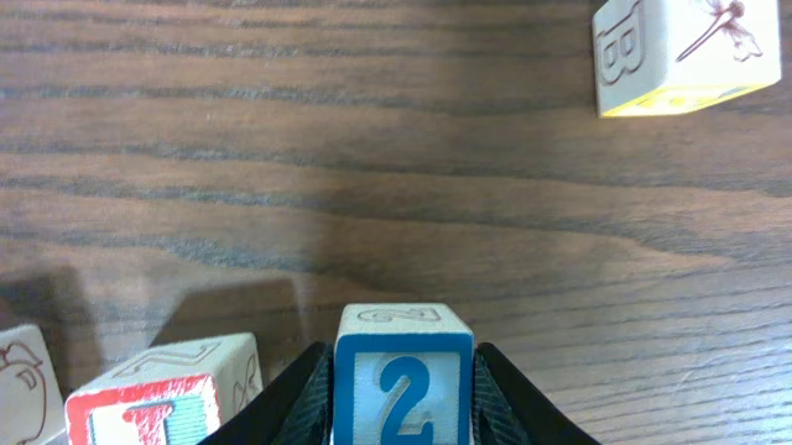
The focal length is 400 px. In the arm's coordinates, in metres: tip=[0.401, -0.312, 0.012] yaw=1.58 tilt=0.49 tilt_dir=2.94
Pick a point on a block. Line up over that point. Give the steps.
Block: at (405, 341)
Where the gripper would land: (395, 365)
Gap right in the image ≈ 0.001 m
Gap up in the image ≈ 0.009 m
Image right, in the arm's axes = (cos(yaw), sin(yaw)) = (cos(1.58), sin(1.58)) = (-0.009, 1.000)
Image up, in the arm's axes = (-sin(yaw), cos(yaw)) = (-1.000, -0.009)
Move = gap right × image right + gap up × image up = 0.001 × (-0.009, 1.000) + 0.009 × (-1.000, -0.009) = (-0.009, 0.001) m
Goal = tip + move = (0.401, -0.312) + (-0.009, 0.001) = (0.392, -0.311) m
Distance to move = √((-0.009)² + 0.001²) = 0.009 m
Lined up already (within 0.02 m)? 0.009 < 0.02, so yes
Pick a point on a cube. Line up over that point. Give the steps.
Cube: at (157, 402)
Where the gripper would land: (395, 365)
Gap right in the image ≈ -0.049 m
Gap up in the image ≈ -0.004 m
Image right, in the arm's axes = (cos(yaw), sin(yaw)) = (cos(1.58), sin(1.58)) = (-0.009, 1.000)
Image up, in the arm's axes = (-sin(yaw), cos(yaw)) = (-1.000, -0.009)
Move = gap right × image right + gap up × image up = -0.049 × (-0.009, 1.000) + (-0.004) × (-1.000, -0.009) = (0.004, -0.049) m
Goal = tip + move = (0.401, -0.312) + (0.004, -0.049) = (0.405, -0.361) m
Distance to move = √(0.004² + (-0.049)²) = 0.049 m
Lined up already (within 0.02 m)? 0.049 ≥ 0.02, so no
